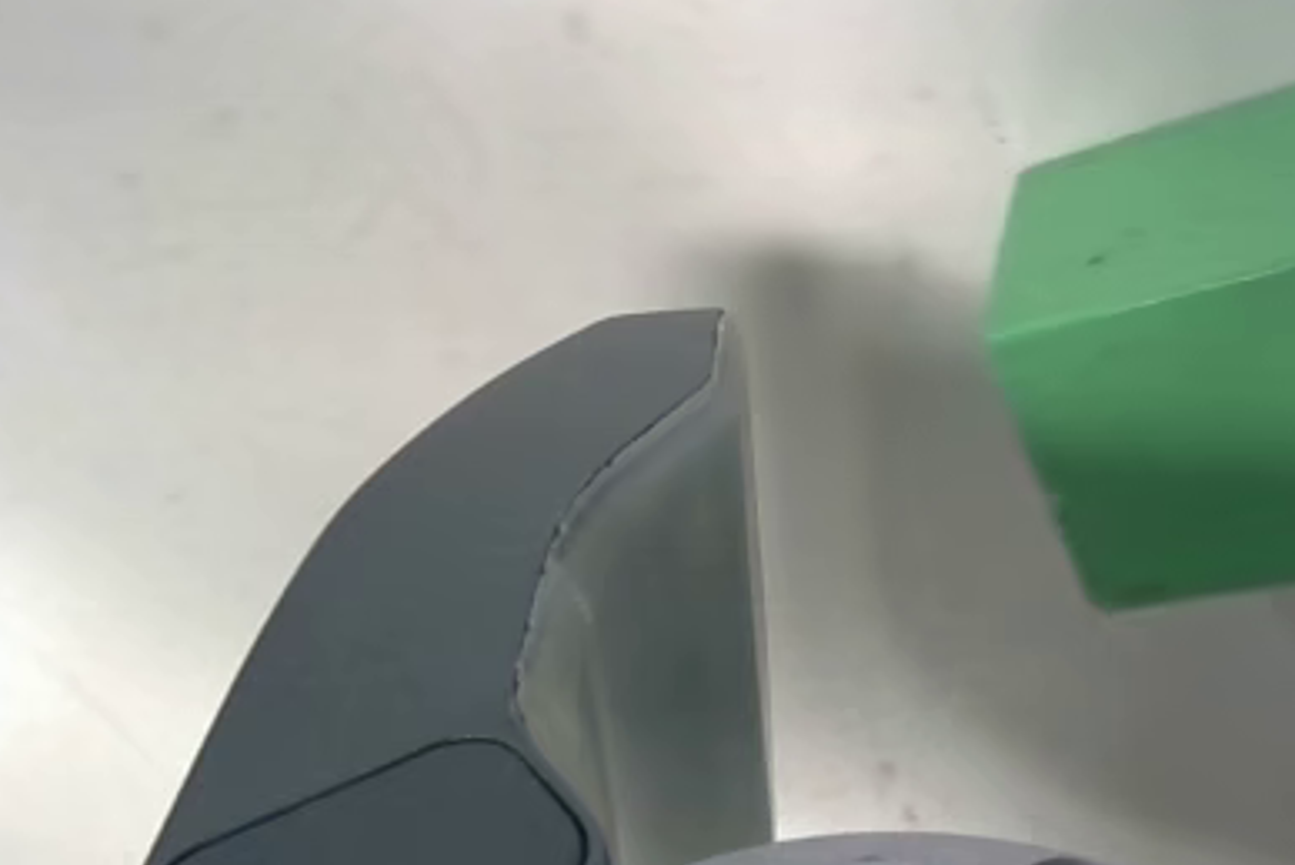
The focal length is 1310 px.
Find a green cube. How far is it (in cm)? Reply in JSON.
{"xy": [1209, 322], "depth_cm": 12.2}
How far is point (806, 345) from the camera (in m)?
0.188
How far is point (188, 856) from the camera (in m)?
0.071
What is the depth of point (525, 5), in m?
0.168
